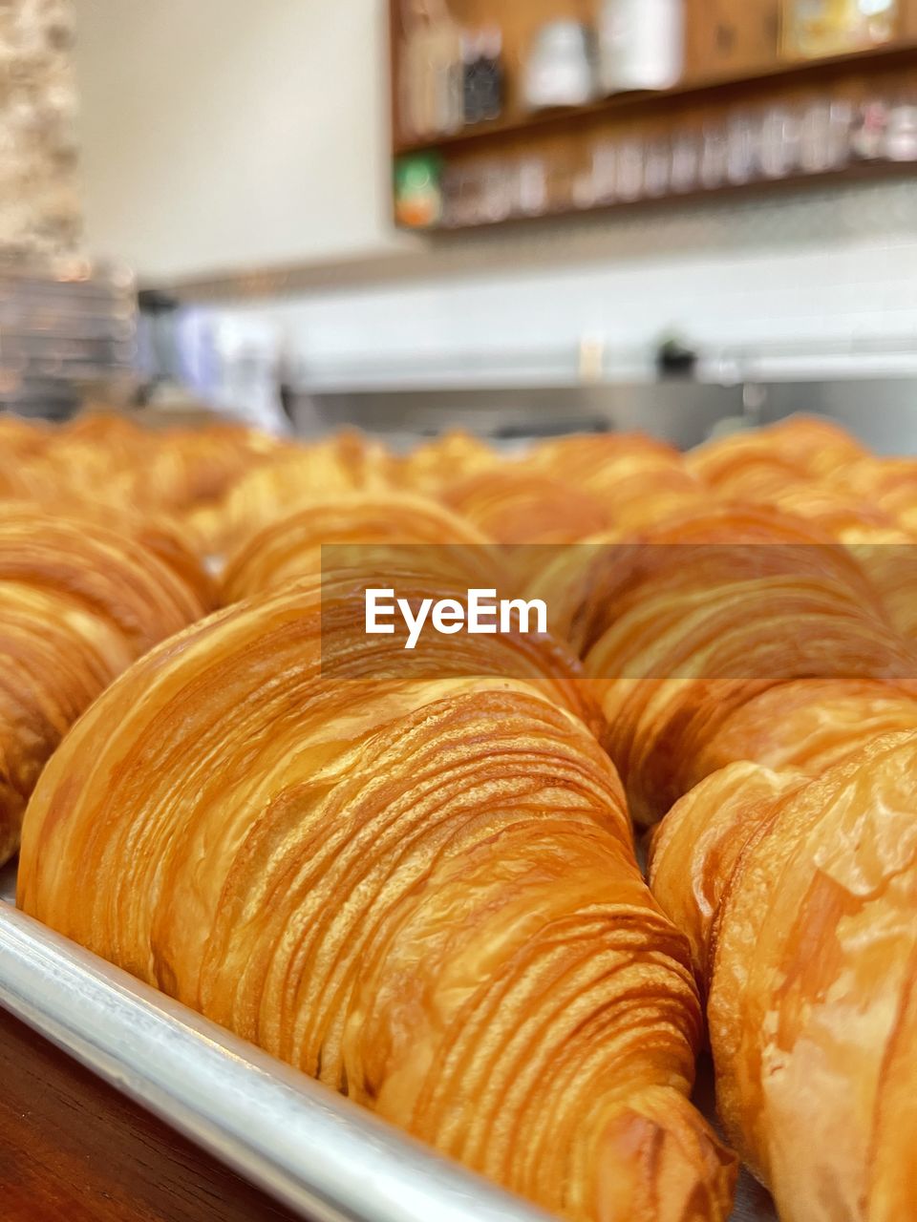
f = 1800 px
What's the camera's distance to the croissant at pixel (362, 544) in cm?
52.8 cm
